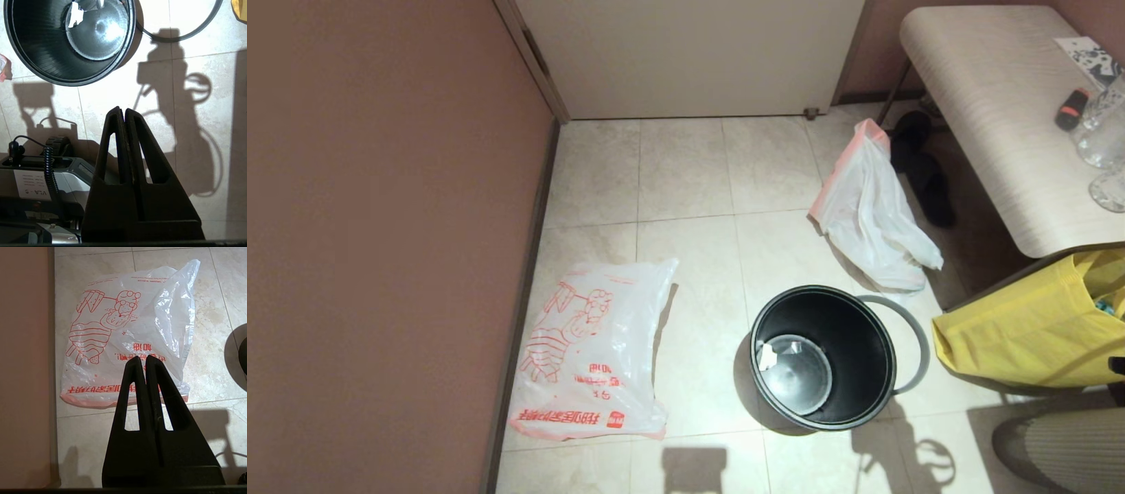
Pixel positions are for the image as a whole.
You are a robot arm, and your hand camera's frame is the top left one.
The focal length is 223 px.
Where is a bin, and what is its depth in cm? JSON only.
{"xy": [69, 37], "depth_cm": 67.6}
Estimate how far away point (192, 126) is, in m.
0.728
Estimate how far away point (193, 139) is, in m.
0.743
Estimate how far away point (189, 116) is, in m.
0.719
